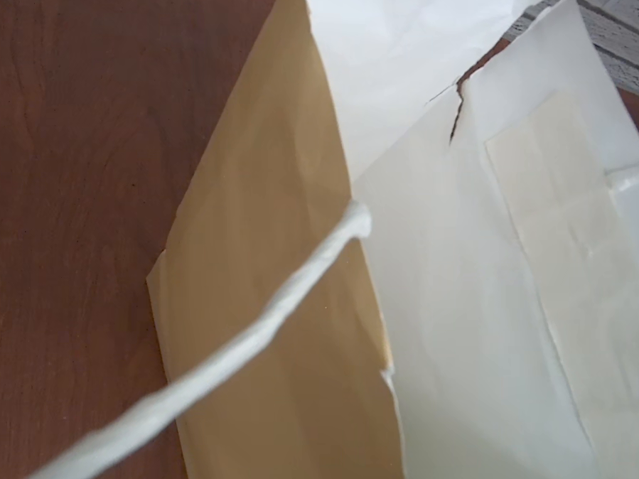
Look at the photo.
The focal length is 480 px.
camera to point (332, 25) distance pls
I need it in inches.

6.0 in

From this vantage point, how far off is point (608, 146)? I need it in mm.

180 mm

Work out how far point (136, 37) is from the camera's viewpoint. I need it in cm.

40.2 cm

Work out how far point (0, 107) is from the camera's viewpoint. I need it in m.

0.333 m

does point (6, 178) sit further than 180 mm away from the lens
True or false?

true

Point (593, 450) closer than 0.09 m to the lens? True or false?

false

